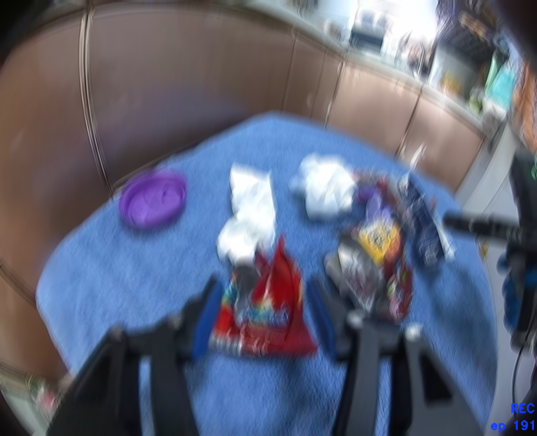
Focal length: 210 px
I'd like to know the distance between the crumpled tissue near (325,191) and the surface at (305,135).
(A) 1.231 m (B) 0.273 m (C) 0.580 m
B
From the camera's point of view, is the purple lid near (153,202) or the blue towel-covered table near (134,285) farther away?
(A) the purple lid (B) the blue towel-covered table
A
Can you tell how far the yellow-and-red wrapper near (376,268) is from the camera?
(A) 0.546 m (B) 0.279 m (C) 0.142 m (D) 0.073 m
C
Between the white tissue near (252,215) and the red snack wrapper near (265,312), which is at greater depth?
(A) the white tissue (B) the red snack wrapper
A
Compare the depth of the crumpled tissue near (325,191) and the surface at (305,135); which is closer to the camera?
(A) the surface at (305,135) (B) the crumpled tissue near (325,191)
B
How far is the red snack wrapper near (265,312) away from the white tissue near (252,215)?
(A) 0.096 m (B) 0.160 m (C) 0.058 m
A
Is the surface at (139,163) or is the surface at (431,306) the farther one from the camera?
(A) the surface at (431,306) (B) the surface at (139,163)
B
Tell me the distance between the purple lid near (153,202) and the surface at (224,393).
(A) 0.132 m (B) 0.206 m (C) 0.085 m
B
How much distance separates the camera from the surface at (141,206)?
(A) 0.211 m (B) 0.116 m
A
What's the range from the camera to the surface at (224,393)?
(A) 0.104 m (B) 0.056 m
A
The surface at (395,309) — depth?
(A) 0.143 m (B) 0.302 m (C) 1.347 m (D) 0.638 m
A
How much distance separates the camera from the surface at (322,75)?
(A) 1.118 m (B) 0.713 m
B
